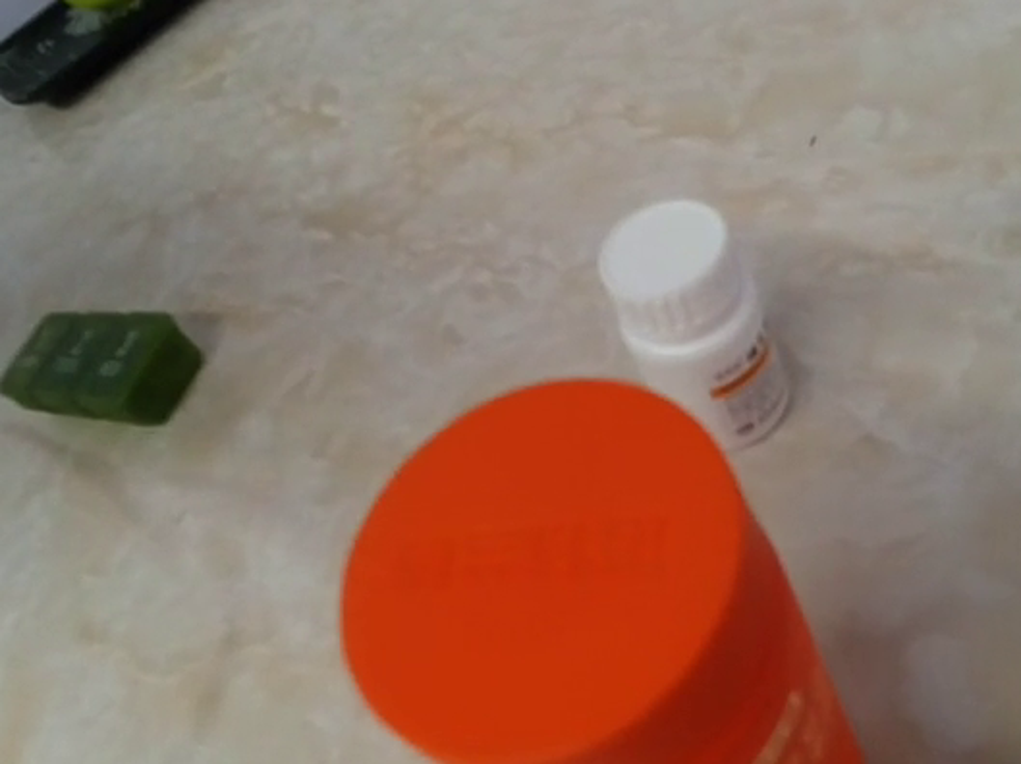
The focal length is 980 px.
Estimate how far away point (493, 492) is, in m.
0.12
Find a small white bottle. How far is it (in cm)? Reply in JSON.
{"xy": [676, 274], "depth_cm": 20.2}
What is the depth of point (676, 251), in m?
0.21
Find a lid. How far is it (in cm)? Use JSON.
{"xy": [554, 626], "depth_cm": 10.6}
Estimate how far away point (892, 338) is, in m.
0.25
